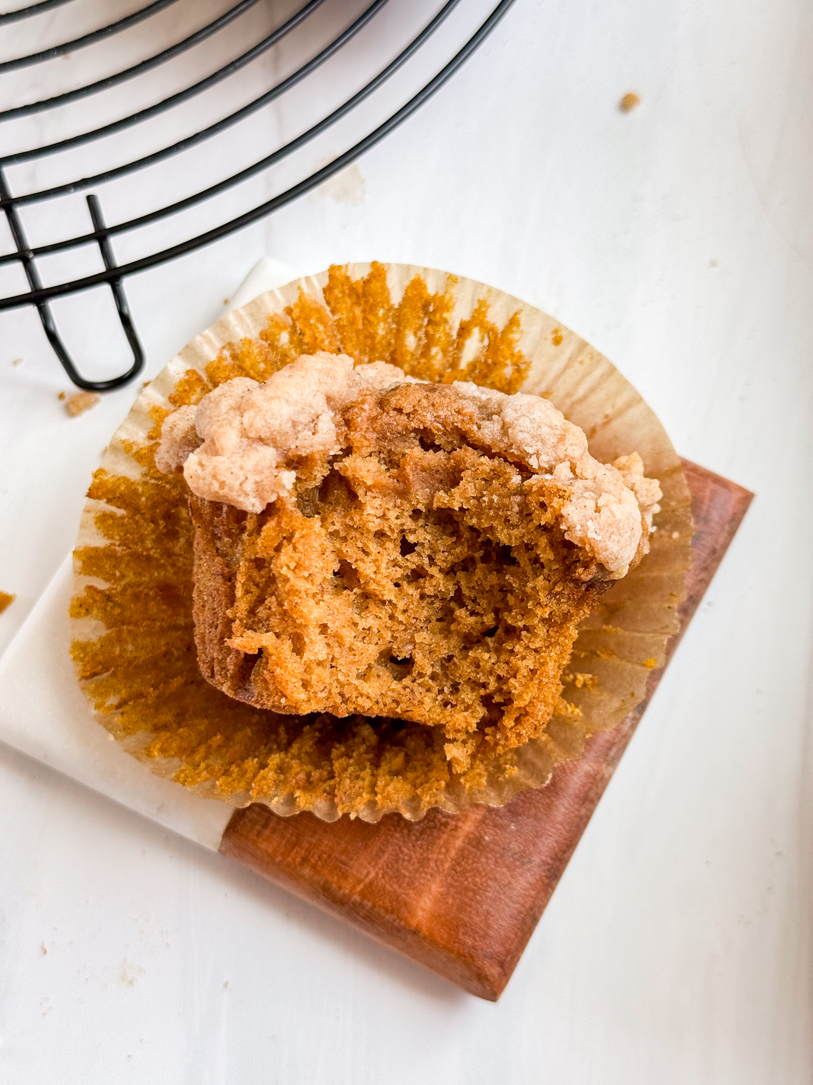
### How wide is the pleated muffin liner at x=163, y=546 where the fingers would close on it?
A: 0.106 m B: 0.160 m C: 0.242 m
A

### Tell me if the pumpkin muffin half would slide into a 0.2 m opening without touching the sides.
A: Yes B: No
A

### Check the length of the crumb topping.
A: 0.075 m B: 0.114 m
A

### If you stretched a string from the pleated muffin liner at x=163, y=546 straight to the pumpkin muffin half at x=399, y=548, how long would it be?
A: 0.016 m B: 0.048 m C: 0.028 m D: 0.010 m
B

